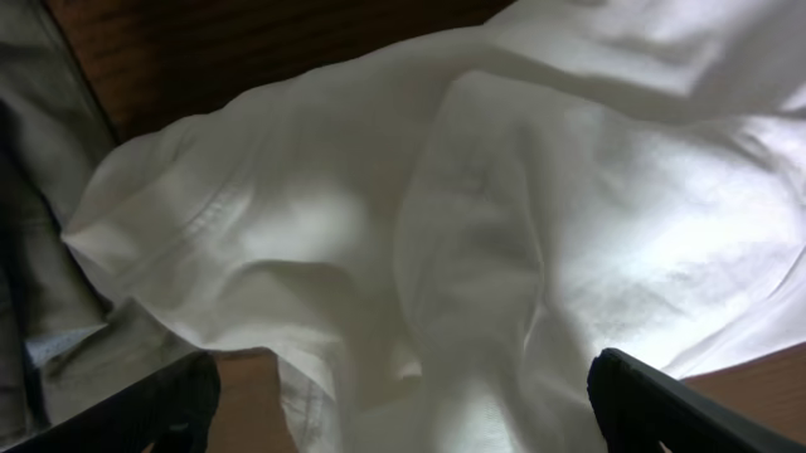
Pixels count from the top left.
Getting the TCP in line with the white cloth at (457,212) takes 2 centimeters to the right and 2 centimeters up.
